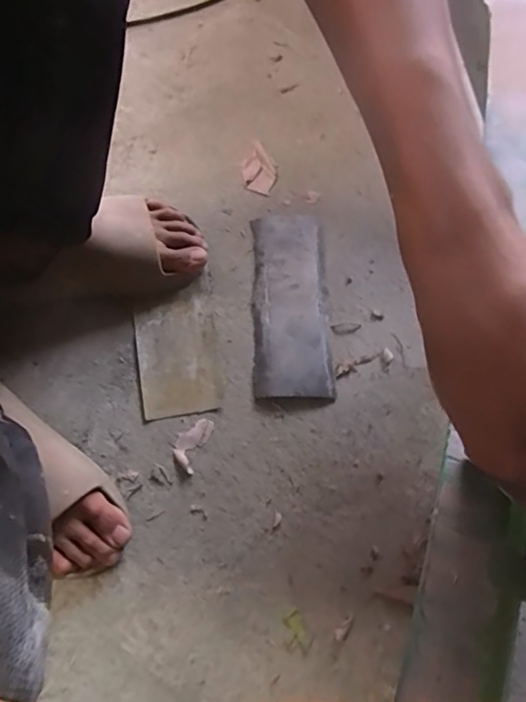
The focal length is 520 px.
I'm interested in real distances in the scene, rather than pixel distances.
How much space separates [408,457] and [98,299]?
398 mm

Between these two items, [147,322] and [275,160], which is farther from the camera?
[275,160]

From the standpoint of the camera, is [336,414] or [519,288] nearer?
[519,288]

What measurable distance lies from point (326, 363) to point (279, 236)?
174mm

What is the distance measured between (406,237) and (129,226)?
1.472 feet

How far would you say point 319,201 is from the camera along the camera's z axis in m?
0.68

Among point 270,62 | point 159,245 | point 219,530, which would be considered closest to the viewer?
point 219,530

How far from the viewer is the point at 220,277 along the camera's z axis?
635 millimetres

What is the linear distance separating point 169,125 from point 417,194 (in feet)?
2.01

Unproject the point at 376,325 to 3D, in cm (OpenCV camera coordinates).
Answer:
(13.5, -3.0, 62.0)

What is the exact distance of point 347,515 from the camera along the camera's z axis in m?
0.55

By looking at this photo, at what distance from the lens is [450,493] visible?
275mm

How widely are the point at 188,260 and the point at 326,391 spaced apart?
216mm

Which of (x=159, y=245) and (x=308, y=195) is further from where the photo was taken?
(x=308, y=195)

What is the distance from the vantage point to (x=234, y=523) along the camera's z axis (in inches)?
21.23

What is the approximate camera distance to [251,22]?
0.79 metres

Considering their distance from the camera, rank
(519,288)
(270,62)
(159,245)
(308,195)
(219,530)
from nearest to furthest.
(519,288)
(219,530)
(159,245)
(308,195)
(270,62)

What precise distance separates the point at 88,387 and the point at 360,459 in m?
0.31

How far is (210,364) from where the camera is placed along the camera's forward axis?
596 millimetres

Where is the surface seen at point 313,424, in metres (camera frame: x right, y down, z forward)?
(0.056, 0.081, 0.577)

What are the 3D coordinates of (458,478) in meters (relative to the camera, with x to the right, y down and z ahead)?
(0.103, 0.067, 0.276)

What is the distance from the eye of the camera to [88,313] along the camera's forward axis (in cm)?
61.4

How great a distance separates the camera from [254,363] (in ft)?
1.96
